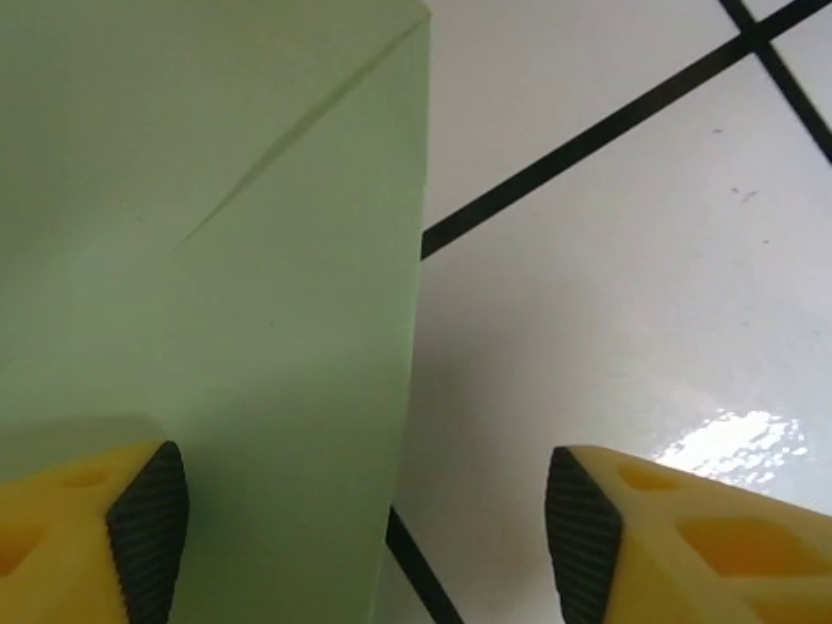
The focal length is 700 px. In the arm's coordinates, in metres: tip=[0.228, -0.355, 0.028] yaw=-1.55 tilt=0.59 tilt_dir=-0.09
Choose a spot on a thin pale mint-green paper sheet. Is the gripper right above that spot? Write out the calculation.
Thin pale mint-green paper sheet: pixel (110, 161)
Where the gripper would land: (357, 450)
Error right in the image ≈ -0.042 m
Error up in the image ≈ 0.047 m
Image right, in the arm's axes = (cos(yaw), sin(yaw)) = (cos(-1.55), sin(-1.55)) = (0.021, -1.000)
Image up, in the arm's axes = (-sin(yaw), cos(yaw)) = (1.000, 0.021)
Move = error right * image right + error up * image up = -0.042 * (0.021, -1.000) + 0.047 * (1.000, 0.021) = (0.046, 0.043) m
Goal = tip + move = (0.228, -0.355) + (0.046, 0.043) = (0.274, -0.312) m
Length of the move = sqrt(0.046^2 + 0.043^2) = 0.063 m
Lined up (within 0.02 m)? 0.063 >= 0.02, so no
